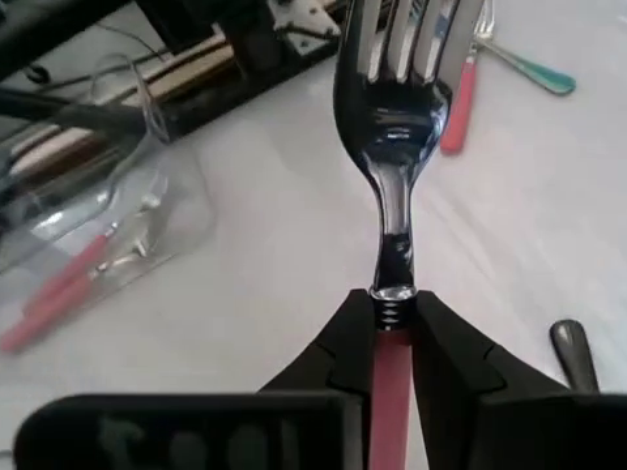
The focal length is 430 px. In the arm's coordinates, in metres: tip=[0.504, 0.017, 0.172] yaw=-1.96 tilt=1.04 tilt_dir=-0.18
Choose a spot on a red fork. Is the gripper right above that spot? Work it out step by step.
Red fork: at (388, 171)
Spot straight below the gripper: (392, 309)
Gap right in the picture ≈ 0.006 m
Gap up in the picture ≈ 0.024 m
Picture right, in the arm's axes = (cos(yaw), sin(yaw)) = (cos(-1.96), sin(-1.96)) = (-0.379, -0.925)
Picture up, in the arm's axes = (-sin(yaw), cos(yaw)) = (0.925, -0.379)
Move = gap right * picture right + gap up * picture up = 0.006 * (-0.379, -0.925) + 0.024 * (0.925, -0.379) = (0.020, -0.015) m
Goal = tip + move = (0.504, 0.017) + (0.020, -0.015) = (0.524, 0.002) m
Distance to move = sqrt(0.020^2 + (-0.015)^2) = 0.025 m
Lined up (within 0.02 m)? 0.025 >= 0.02, so no
